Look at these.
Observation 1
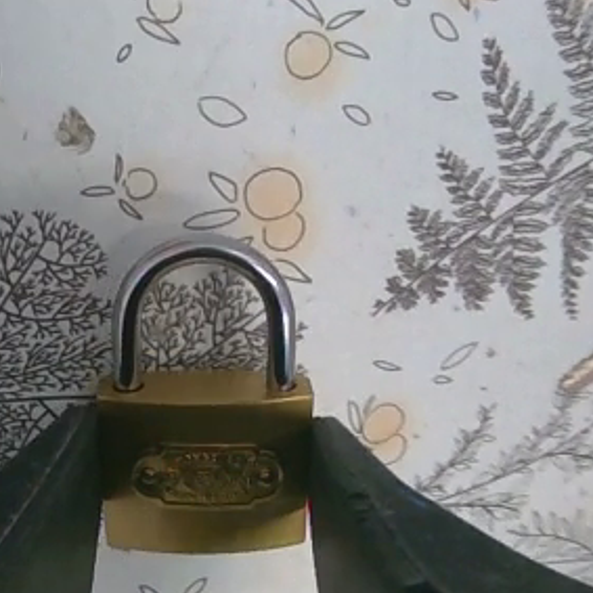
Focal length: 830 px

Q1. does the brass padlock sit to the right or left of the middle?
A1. left

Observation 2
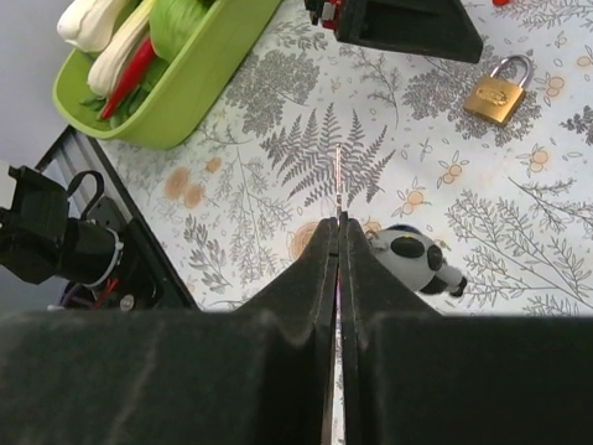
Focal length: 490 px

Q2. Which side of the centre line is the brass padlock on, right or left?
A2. right

